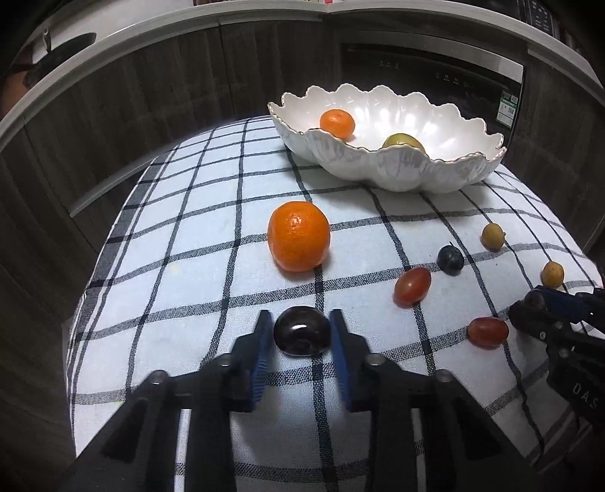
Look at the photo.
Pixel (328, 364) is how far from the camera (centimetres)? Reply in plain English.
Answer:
The distance from the camera to pixel (328, 364) is 11.2 cm.
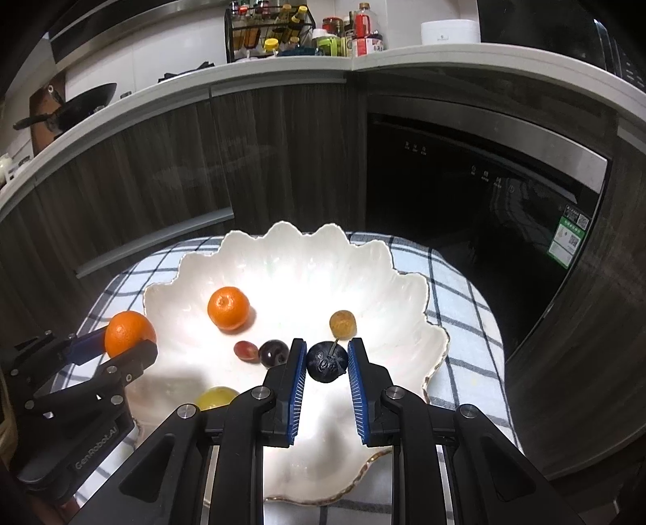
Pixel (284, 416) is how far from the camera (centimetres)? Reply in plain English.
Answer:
The distance from the camera to pixel (284, 416) is 6.7 cm.
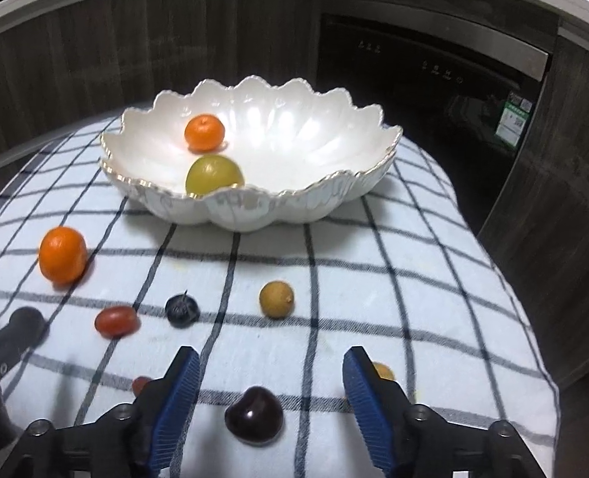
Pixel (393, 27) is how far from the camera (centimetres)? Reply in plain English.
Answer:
The distance from the camera to pixel (393, 27) is 50.3 cm.
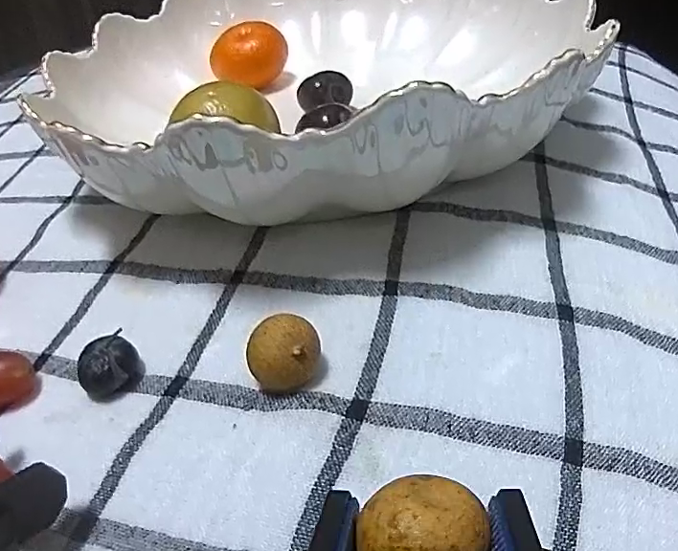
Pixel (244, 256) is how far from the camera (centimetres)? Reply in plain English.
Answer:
The distance from the camera to pixel (244, 256) is 23.3 cm.
